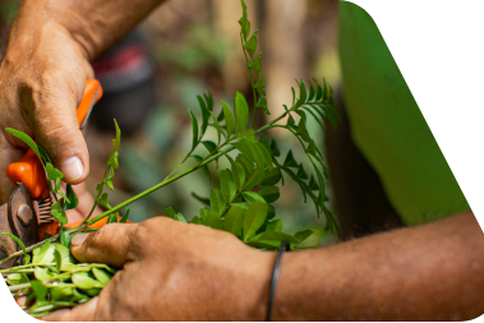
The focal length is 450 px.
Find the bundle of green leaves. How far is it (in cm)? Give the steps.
Position in the image: (55, 278)
Edge pixels: (4, 281), (115, 271)
Size in the image = sqrt((115 - 4)^2 + (281 - 271)^2) = 111 px
Actual size: about 7.2 cm
Depth = focal length * actual size / size in the image = 450 * 7.2 / 111 = 29.2 cm
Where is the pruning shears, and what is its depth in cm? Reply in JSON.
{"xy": [27, 193], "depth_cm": 34.6}
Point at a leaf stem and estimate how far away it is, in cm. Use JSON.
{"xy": [138, 195], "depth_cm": 33.3}
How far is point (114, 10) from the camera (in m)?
0.504
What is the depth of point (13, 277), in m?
0.291
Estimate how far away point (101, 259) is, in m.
0.300
